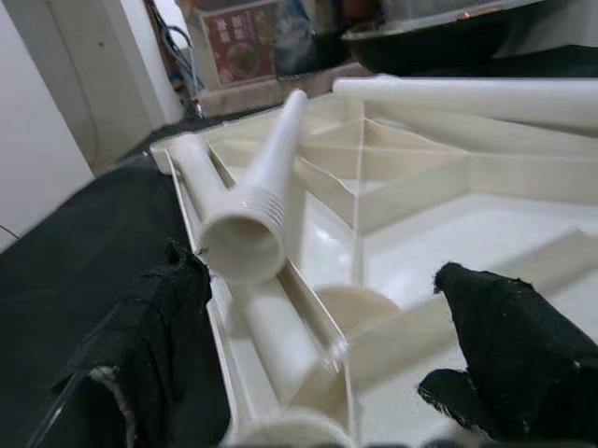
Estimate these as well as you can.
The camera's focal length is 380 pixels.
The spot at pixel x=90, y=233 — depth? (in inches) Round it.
15 in.
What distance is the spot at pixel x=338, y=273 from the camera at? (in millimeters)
229 mm.
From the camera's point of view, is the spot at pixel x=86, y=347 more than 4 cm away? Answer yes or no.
Yes.
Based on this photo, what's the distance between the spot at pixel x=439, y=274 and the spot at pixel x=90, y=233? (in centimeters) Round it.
38 cm.
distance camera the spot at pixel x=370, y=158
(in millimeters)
329 mm.
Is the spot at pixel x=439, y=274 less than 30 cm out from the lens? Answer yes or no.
Yes.
